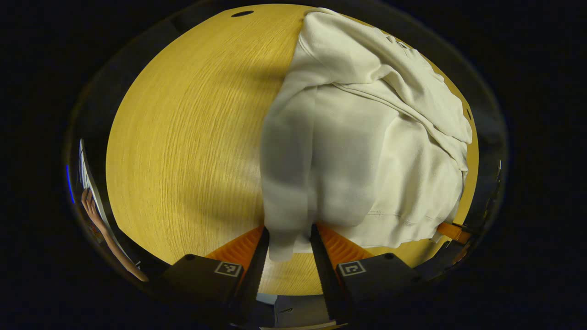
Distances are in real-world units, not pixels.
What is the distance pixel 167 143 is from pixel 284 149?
0.510ft

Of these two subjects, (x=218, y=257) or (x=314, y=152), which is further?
(x=314, y=152)

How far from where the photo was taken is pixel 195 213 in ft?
0.502

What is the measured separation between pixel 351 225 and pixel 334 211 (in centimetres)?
3.4

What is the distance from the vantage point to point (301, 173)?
0.441ft

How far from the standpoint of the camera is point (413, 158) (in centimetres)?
13.5

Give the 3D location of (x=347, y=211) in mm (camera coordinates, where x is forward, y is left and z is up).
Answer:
(136, -57, -49)

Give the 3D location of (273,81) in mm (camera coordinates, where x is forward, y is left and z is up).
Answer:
(135, 21, 111)

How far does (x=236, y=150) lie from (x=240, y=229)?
10.8 cm

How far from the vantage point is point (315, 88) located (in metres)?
0.123

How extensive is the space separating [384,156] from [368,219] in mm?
84

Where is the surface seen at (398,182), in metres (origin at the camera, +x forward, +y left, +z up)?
(0.144, -0.129, -0.019)

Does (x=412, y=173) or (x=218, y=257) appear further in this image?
(x=412, y=173)

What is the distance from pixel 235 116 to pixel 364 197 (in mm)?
165

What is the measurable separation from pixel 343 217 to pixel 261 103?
6.34 inches

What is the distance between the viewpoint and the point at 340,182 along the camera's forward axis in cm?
13.3

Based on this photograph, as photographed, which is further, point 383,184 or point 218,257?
point 383,184

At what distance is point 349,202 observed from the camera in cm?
13.4

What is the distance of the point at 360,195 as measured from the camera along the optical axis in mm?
132

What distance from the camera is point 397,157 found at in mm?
139

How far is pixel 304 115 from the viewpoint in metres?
0.127
